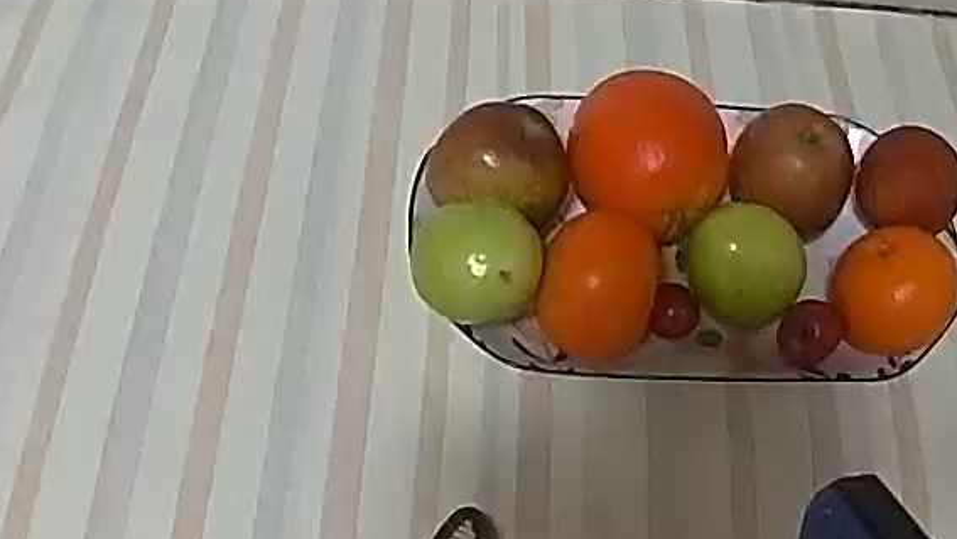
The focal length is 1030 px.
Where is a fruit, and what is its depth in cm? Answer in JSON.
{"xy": [650, 149], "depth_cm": 44.3}
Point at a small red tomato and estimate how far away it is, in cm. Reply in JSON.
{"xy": [809, 332], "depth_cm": 43.2}
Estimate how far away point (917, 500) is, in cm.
40.9
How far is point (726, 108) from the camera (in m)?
0.547
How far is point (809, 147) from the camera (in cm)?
44.6
